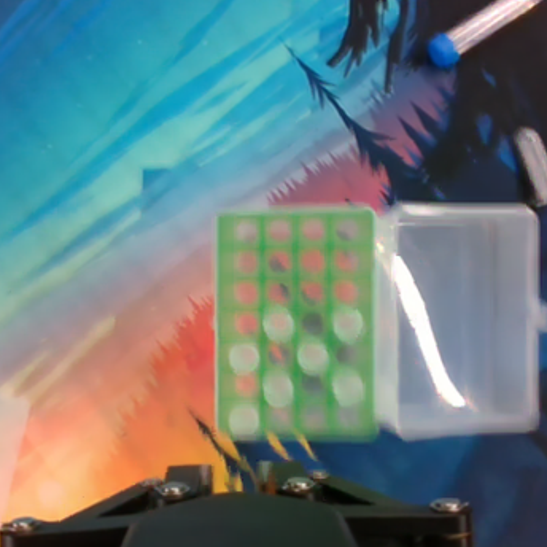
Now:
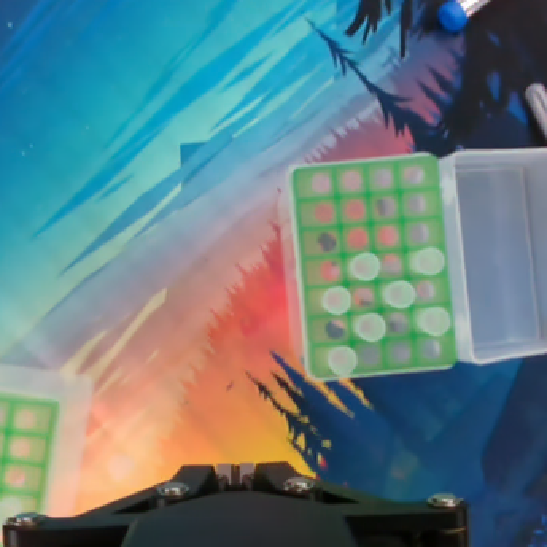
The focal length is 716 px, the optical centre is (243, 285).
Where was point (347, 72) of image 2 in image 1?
[325, 105]
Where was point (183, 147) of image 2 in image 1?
[146, 172]
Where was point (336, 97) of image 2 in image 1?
[311, 131]
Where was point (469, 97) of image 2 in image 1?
[455, 140]
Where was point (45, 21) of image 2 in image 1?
[16, 34]
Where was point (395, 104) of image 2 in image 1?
[373, 141]
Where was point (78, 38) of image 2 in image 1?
[48, 53]
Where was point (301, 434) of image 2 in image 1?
[238, 480]
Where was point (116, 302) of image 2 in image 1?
[63, 326]
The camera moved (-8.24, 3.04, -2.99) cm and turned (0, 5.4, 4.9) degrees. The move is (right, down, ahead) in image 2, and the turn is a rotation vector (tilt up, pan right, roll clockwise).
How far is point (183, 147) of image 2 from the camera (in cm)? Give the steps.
Same point in image 1: (146, 172)
Lens distortion: small
Without the rotation = (146, 172) rotated by (0, -5.4, -4.9) degrees = (67, 182)
Shift in x = 67 - 183 = -116 px
Pixels from centre = 67 - 243 = -176 px
Depth = (focal length × move right - pixels from centre × move ahead) / shift = (716 × (-8.24) - (-176) × (-2.99)) / (-116) = (-5899.84 - 526.24) / (-116) = -6426.08 / (-116) = 55.4 cm
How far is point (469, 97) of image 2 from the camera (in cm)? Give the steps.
Same point in image 1: (455, 140)
Lens distortion: small
Without the rotation = (455, 140) rotated by (0, -5.4, -4.9) degrees = (371, 129)
Shift in x = 371 - 469 = -98 px
Pixels from centre = 371 - 243 = 128 px
Depth = (focal length × move right - pixels from centre × move ahead) / shift = (716 × (-8.24) - 128 × (-2.99)) / (-98) = (-5899.84 - (-382.72)) / (-98) = -5517.12 / (-98) = 56.3 cm
